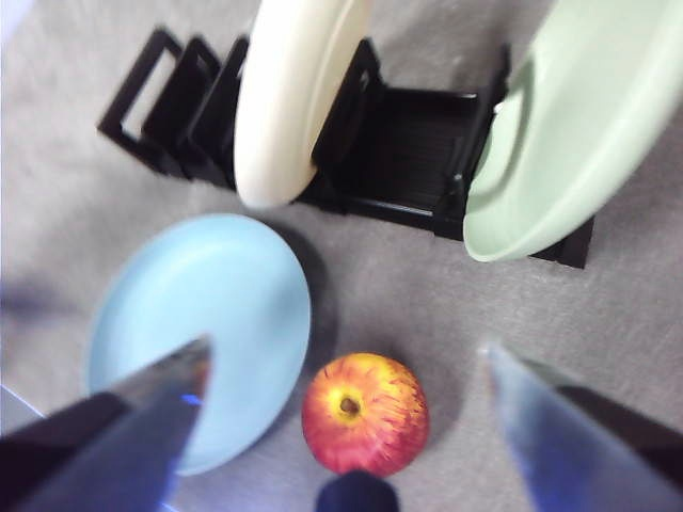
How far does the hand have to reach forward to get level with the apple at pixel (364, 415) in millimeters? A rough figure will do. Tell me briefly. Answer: The apple at pixel (364, 415): 106 mm.
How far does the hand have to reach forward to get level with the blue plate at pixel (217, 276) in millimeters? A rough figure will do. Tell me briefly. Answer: The blue plate at pixel (217, 276): 268 mm.
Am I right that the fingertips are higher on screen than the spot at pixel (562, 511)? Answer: Yes.
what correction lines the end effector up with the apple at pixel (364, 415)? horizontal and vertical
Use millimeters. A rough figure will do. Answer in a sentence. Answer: That's 7 mm right and 103 mm down.
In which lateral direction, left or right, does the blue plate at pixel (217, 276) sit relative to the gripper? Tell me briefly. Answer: Confirmed: left.
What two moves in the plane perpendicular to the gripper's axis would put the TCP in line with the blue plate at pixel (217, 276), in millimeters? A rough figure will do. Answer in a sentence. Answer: Shift 112 mm left and 92 mm down.
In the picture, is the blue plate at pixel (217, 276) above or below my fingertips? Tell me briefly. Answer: In the picture, the blue plate at pixel (217, 276) is above the fingertips.
